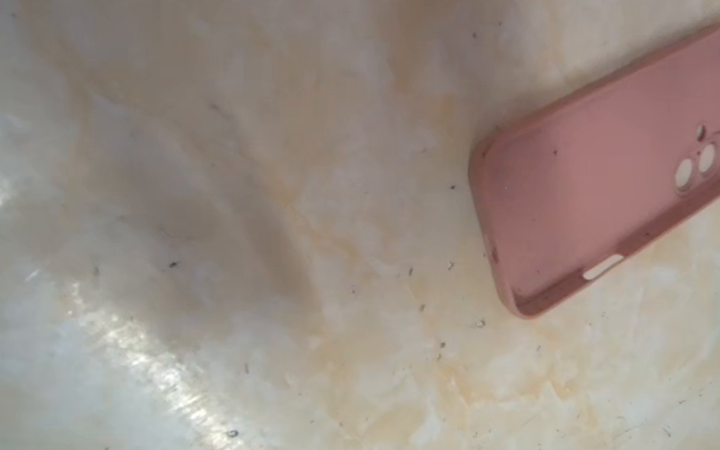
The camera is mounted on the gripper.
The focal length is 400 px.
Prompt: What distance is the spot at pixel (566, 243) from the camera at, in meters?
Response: Approximately 0.162 meters

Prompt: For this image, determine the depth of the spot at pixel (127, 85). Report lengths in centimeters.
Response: Approximately 11.2 centimeters

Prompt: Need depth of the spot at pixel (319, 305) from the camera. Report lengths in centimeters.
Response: Approximately 13.8 centimeters

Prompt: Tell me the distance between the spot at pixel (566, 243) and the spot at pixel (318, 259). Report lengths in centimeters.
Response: Approximately 10.5 centimeters

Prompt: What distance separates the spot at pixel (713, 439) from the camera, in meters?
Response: Approximately 0.258 meters

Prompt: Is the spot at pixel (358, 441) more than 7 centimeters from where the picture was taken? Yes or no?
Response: Yes

